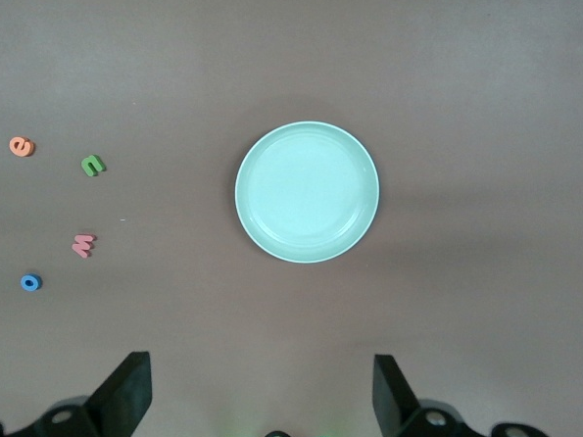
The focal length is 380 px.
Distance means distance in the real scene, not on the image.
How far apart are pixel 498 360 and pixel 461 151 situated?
368 millimetres

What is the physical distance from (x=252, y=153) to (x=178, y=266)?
0.677ft

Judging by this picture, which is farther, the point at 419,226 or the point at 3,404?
the point at 3,404

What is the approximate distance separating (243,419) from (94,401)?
0.610 meters

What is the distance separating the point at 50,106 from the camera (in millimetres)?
498

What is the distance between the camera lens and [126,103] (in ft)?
1.648

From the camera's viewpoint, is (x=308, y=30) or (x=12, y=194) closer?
(x=308, y=30)

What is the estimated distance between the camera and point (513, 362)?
0.641 m

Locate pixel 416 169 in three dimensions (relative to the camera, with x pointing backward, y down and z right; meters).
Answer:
(-0.545, -0.070, 0.180)

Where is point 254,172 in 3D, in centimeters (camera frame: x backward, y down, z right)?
(-52.5, -6.3, -5.1)

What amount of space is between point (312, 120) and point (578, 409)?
0.701 metres

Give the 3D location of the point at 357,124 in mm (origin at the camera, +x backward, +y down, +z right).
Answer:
(-524, -129, 90)

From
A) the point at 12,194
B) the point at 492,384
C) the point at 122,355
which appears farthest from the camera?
the point at 492,384

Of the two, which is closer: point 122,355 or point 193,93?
point 193,93

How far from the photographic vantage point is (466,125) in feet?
1.745

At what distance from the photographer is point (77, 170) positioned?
1.714ft

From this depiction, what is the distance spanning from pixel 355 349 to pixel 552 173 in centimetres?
40.2

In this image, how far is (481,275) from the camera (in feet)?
1.949

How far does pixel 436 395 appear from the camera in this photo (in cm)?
65.2

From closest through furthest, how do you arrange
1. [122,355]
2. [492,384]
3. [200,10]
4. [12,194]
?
[200,10] → [12,194] → [122,355] → [492,384]

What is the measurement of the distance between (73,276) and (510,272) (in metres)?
0.675

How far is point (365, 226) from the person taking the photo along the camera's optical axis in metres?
0.538

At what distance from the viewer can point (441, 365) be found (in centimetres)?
63.6
